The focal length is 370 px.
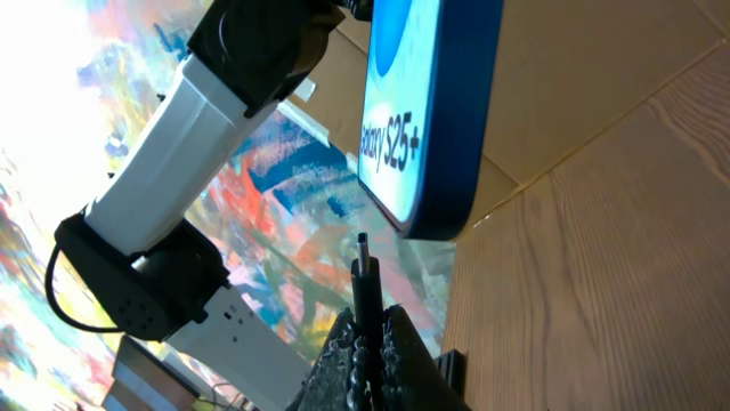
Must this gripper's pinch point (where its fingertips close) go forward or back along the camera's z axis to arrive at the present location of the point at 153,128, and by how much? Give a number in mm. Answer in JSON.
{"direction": "forward", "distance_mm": 154}

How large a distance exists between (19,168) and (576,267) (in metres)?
1.724

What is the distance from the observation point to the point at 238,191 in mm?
1063

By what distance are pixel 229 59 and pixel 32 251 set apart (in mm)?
1912

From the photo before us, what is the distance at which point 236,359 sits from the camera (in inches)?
13.80

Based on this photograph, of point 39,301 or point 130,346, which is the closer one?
point 130,346

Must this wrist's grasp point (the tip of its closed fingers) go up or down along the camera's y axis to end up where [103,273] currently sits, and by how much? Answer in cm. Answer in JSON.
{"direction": "down", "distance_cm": 2.1}

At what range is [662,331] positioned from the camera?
351 millimetres

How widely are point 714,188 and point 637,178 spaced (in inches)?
4.43

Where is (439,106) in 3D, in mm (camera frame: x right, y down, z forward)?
(10, -12, 46)

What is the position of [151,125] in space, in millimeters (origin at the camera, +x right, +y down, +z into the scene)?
(-143, -53, 249)

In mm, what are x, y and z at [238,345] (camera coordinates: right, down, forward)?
(-117, 136, 353)

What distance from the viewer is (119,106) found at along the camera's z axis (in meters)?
1.040

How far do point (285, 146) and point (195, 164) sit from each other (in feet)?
2.272

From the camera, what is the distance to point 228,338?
34.9 centimetres

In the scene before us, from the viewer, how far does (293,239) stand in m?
1.095

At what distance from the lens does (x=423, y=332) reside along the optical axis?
111.4cm

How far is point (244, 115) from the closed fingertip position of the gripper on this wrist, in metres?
0.182

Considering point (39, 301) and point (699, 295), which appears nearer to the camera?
point (699, 295)

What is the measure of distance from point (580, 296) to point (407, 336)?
0.477 metres

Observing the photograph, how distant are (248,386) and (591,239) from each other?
1.564 feet

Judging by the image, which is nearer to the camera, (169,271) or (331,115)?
(169,271)

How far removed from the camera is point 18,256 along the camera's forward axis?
63.75 inches

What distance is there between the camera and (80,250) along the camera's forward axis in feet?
0.951

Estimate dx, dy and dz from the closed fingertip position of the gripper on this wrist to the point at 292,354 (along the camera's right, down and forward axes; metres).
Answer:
(-0.072, 0.123, 0.292)

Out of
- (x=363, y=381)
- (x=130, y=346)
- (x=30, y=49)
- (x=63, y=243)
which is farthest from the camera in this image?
(x=130, y=346)

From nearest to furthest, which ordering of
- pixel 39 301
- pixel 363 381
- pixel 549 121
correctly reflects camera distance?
1. pixel 363 381
2. pixel 549 121
3. pixel 39 301
